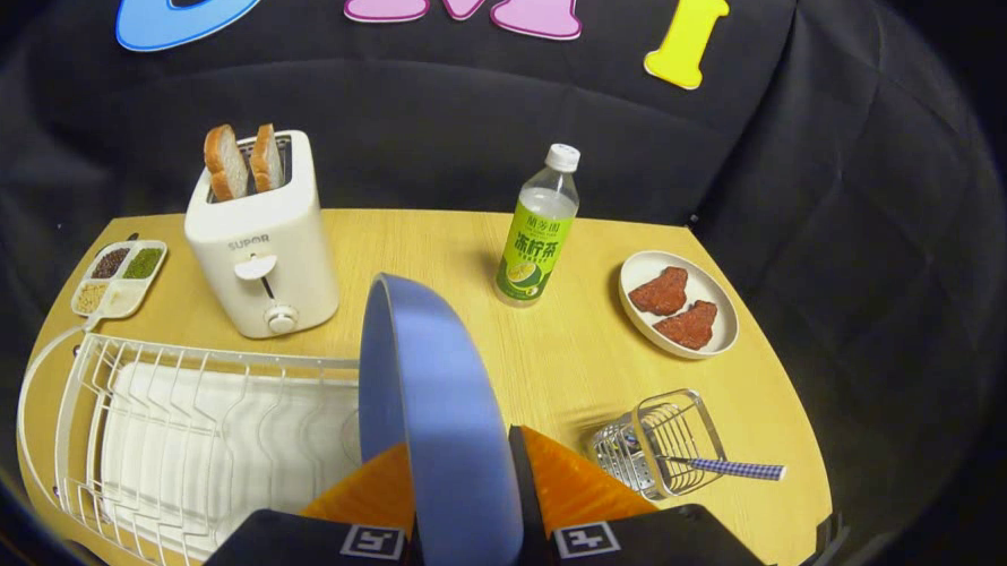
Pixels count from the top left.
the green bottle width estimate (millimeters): 57
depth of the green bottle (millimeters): 341
